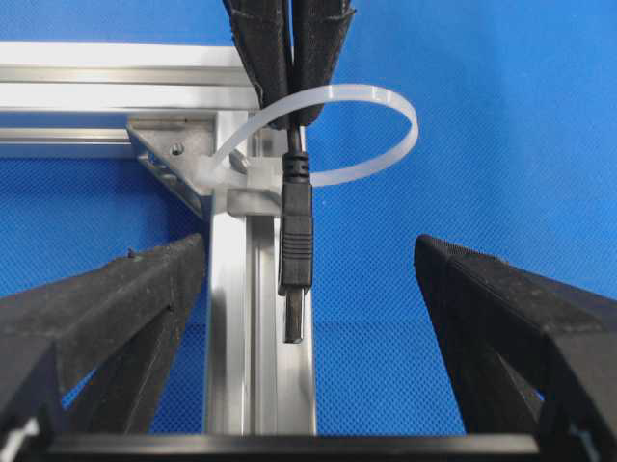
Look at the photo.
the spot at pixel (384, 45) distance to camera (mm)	263
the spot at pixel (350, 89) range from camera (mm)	147
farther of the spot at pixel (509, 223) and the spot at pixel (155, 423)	spot at pixel (509, 223)
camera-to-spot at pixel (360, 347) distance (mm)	198
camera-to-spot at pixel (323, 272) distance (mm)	210
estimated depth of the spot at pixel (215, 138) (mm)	198
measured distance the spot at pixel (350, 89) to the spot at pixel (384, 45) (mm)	126
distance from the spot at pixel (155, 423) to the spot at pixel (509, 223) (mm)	141
